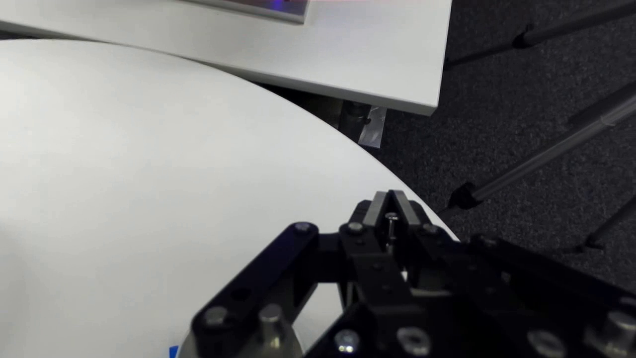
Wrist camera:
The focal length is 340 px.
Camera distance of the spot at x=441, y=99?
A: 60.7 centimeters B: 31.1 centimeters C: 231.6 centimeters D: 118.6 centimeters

D: 118.6 centimeters

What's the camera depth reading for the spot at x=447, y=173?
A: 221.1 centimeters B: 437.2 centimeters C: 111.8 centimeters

C: 111.8 centimeters

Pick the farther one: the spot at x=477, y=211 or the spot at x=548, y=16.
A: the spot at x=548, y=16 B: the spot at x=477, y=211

A: the spot at x=548, y=16

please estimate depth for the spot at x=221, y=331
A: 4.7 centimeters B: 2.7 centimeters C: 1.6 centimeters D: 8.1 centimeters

D: 8.1 centimeters

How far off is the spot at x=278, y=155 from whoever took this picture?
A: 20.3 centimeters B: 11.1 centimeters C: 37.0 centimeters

C: 37.0 centimeters

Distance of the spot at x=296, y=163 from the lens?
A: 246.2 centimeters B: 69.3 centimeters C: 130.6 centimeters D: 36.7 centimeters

D: 36.7 centimeters

